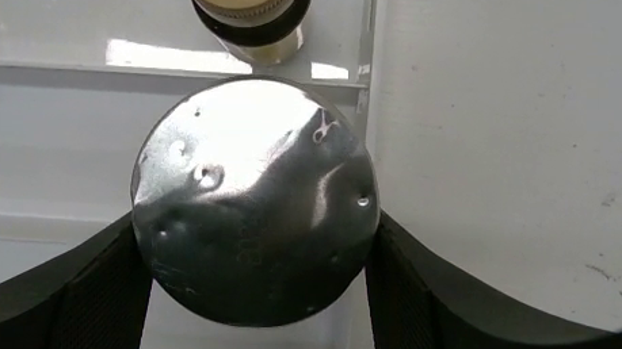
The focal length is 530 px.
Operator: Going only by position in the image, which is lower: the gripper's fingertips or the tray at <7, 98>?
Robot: The gripper's fingertips.
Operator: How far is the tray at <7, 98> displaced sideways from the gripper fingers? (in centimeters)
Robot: Left by 13.4 centimeters.
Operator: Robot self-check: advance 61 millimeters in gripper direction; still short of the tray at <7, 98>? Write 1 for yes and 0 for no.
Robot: 1
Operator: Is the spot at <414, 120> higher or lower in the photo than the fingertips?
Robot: Higher.
